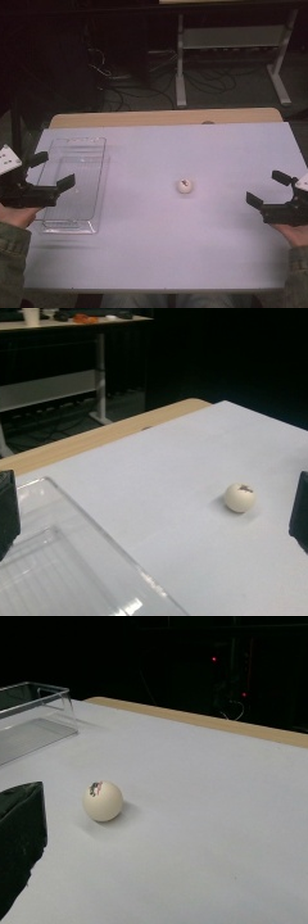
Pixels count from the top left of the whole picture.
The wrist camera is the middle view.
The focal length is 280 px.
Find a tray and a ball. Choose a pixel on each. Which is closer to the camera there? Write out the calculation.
Tray: pixel (50, 494), depth ≈ 32.6 cm
Ball: pixel (240, 498), depth ≈ 36.5 cm
Compare the depths: 32.6 < 36.5
Closer: tray
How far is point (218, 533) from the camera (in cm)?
35.8
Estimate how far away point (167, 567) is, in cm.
31.2
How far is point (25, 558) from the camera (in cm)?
31.3
